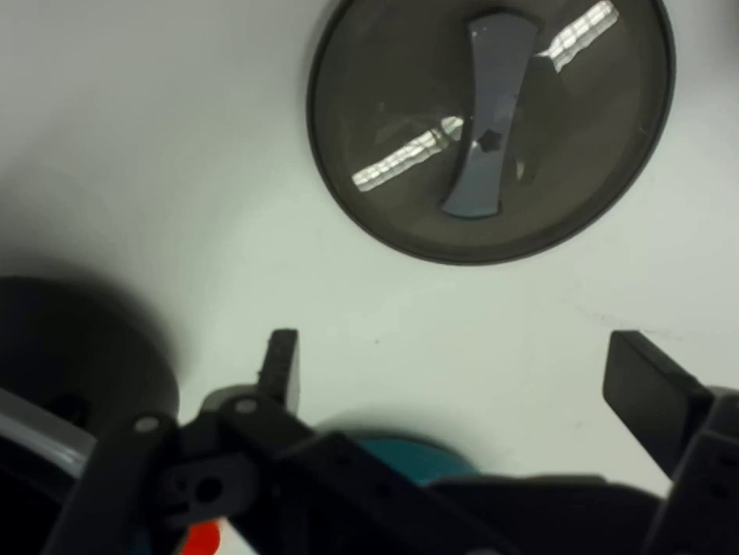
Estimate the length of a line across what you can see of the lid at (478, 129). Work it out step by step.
Actual size ≈ 11.1 cm
Endpoints: (309, 129), (660, 129)
Size in the image = 660 - 309 = 351 px
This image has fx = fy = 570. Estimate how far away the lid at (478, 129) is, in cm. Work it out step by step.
Depth = focal length * actual size / size in the image = 570 * 11.1 / 351 = 18.0 cm
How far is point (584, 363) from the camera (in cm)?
25.0
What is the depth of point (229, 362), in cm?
26.5
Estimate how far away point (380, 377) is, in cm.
26.4
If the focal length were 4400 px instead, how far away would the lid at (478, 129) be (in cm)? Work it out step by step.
Depth = focal length * actual size / size in the image = 4400 * 11.1 / 351 = 139.1 cm
